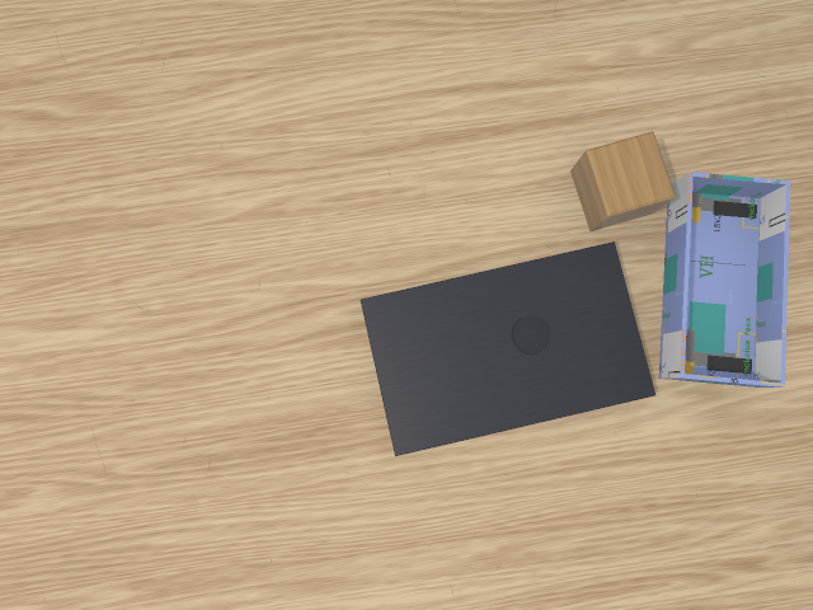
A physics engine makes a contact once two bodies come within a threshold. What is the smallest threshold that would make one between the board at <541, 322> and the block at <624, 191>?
1cm
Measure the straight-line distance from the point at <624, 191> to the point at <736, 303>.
11cm
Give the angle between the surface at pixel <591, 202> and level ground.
90°
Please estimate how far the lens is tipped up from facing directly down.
7°
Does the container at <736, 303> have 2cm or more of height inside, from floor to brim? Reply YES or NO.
YES
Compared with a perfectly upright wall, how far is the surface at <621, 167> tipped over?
90°
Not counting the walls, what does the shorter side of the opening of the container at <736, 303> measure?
6cm
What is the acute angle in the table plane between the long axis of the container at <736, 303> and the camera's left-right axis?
85°
